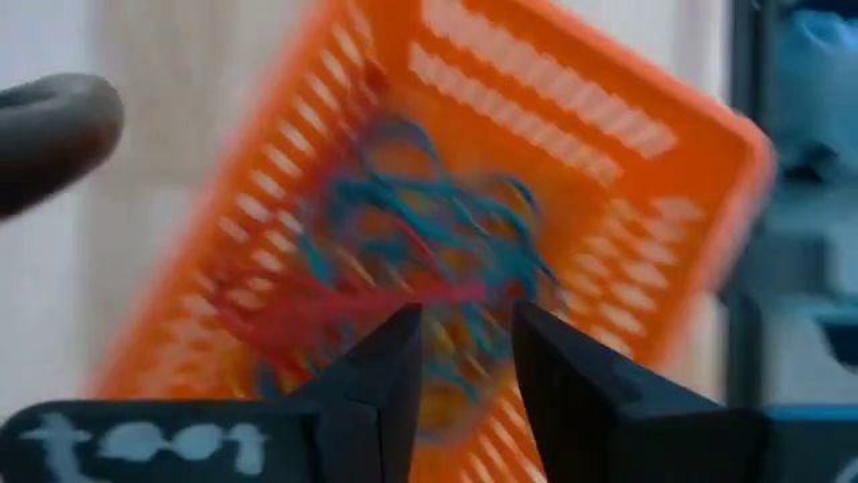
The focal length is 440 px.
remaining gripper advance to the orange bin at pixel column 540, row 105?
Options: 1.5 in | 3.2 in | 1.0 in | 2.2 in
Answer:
1.5 in
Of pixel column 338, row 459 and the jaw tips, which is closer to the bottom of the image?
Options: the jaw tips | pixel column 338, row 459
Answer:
pixel column 338, row 459
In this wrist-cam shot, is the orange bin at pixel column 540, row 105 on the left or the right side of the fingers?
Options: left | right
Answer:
right
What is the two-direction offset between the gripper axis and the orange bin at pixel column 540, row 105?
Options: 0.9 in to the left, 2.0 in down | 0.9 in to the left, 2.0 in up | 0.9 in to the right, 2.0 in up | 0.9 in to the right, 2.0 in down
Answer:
0.9 in to the right, 2.0 in up
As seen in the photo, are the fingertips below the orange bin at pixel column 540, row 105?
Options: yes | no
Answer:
yes
